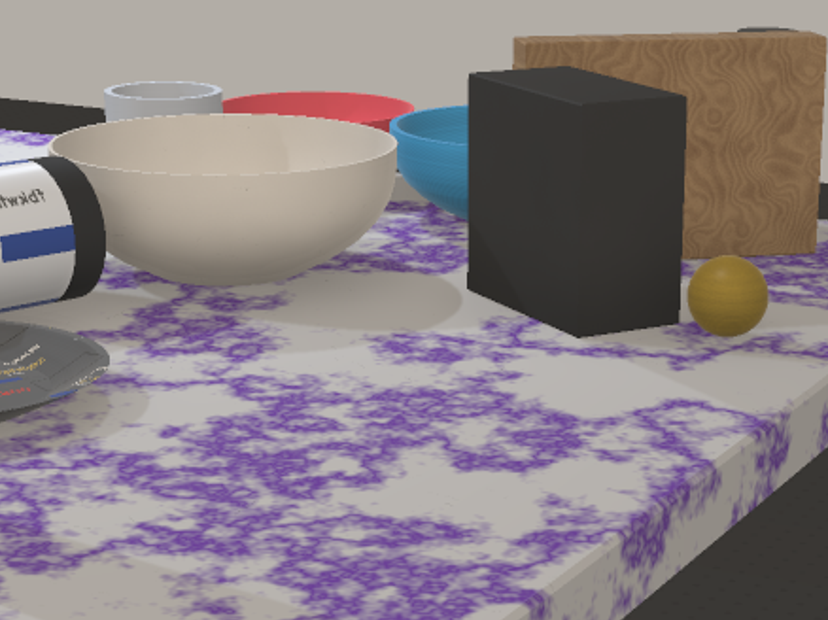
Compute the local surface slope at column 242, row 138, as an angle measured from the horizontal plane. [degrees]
84 deg
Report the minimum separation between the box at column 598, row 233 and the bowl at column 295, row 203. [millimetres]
37 mm
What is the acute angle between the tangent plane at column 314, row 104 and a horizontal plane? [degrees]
84 deg
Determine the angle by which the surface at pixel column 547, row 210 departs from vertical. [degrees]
0 deg
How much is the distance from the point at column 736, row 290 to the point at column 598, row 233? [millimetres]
59 mm
